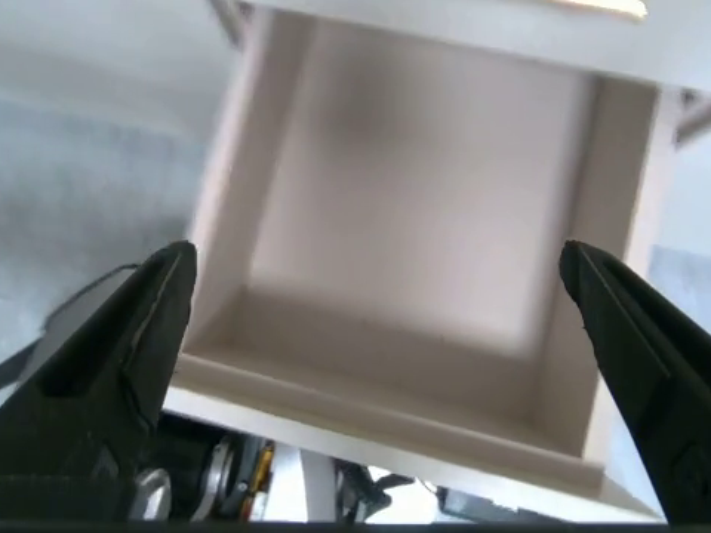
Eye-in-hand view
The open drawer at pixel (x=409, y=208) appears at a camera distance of 0.526m.
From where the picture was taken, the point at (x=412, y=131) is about 0.531m away.
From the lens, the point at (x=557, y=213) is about 0.522m away.
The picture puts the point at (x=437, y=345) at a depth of 0.509m.
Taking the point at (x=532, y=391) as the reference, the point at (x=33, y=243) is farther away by 0.427m.
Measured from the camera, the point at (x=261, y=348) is 0.515m away.
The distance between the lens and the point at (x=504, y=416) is 0.494m.
